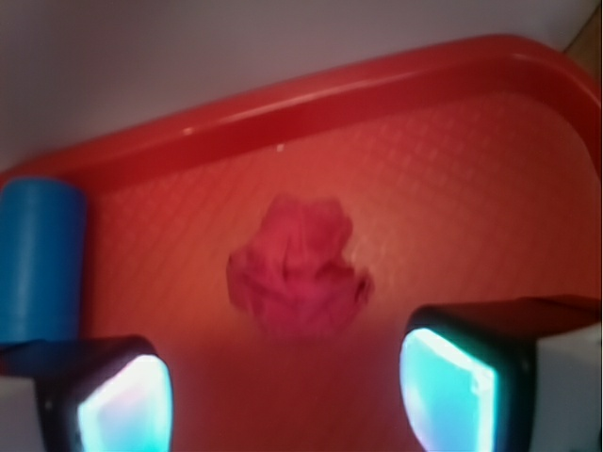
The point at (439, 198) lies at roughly 14.9 cm from the camera.
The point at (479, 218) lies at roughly 14.5 cm from the camera.
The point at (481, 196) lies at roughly 14.7 cm from the camera.
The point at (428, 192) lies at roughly 15.1 cm from the camera.
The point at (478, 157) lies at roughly 15.1 cm from the camera.
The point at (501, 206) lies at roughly 14.5 cm from the camera.
